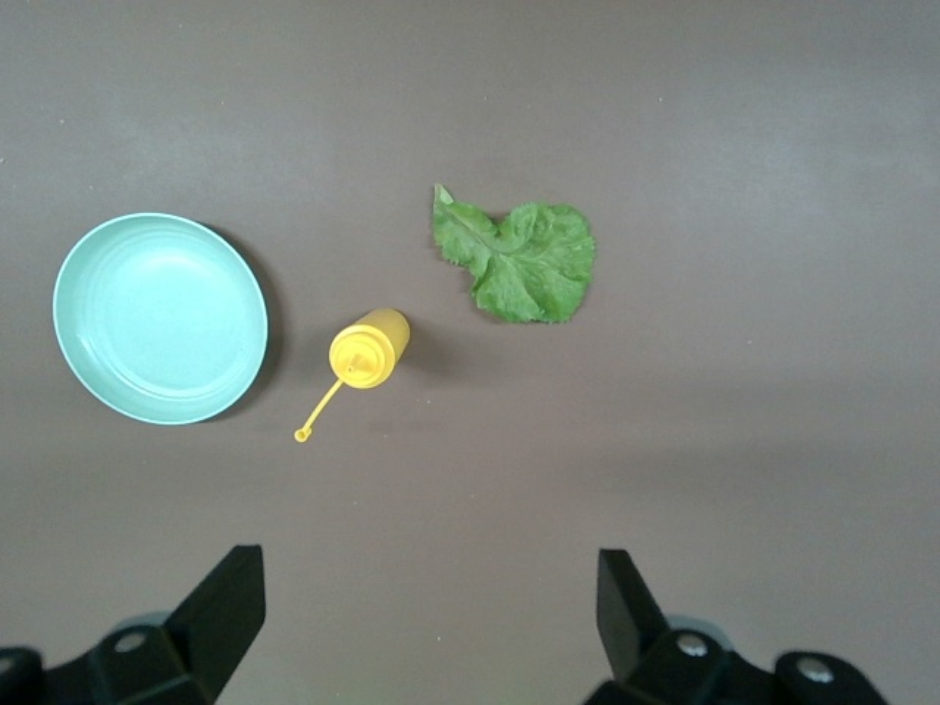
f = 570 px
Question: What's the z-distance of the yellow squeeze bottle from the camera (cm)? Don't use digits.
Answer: forty centimetres

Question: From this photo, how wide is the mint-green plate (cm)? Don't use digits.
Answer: twenty centimetres

